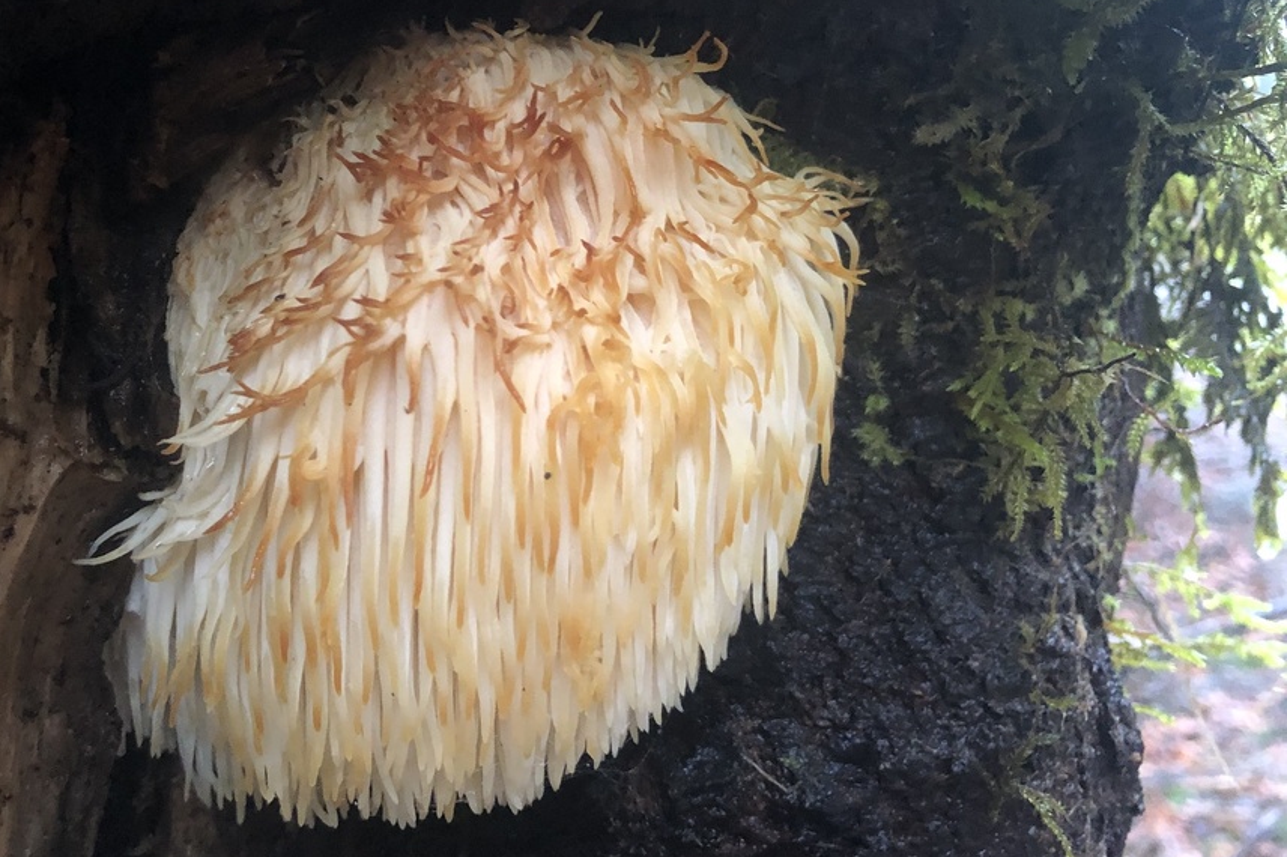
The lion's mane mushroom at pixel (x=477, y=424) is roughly 5.2 in across.
